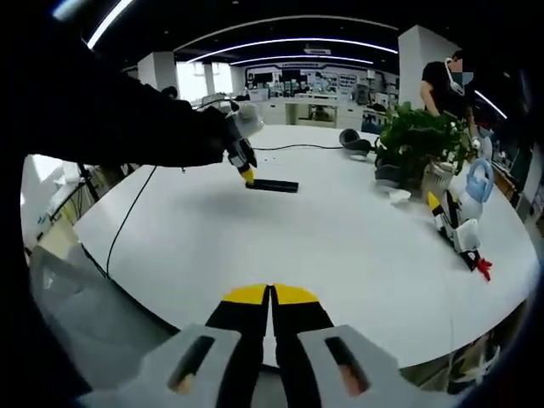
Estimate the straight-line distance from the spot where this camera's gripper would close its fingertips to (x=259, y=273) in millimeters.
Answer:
176

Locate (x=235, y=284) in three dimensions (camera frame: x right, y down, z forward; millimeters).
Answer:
(-57, 133, 273)

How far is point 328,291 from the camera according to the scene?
24.9 cm

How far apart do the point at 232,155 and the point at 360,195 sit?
349 millimetres

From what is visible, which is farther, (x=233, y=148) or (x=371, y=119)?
(x=371, y=119)

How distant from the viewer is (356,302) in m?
0.227

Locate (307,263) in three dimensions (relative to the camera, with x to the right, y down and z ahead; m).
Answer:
(0.065, 0.104, 0.299)

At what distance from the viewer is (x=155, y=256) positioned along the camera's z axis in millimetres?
319

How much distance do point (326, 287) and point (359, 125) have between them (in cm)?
253.8

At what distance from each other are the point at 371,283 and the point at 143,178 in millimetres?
885

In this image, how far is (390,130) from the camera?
450 millimetres

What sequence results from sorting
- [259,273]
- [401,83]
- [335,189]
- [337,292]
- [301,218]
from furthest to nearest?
[401,83], [335,189], [301,218], [259,273], [337,292]

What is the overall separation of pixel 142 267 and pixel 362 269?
1.432 feet

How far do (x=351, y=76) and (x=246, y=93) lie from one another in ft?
12.241

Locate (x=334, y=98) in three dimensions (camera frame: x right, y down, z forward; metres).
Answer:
(1.099, -1.821, 2.549)

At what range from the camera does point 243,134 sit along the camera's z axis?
14.57 inches

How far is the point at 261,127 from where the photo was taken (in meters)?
0.368

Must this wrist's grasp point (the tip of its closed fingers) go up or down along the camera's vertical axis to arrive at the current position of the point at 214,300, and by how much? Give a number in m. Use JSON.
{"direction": "down", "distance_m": 0.099}

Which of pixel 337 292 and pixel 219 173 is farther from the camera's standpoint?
pixel 219 173

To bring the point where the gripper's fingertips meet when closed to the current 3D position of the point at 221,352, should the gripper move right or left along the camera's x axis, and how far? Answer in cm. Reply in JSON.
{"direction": "left", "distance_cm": 2.8}

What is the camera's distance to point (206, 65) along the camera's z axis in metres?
4.140

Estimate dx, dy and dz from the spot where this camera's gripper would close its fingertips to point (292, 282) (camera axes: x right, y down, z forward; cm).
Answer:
(2.5, 7.3, 14.3)

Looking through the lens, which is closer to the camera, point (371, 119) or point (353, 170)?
point (353, 170)

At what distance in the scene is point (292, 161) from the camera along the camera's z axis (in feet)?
2.058

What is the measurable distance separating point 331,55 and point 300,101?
3328 mm

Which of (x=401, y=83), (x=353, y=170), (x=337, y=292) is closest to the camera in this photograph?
(x=337, y=292)

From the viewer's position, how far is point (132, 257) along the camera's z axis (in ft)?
1.029
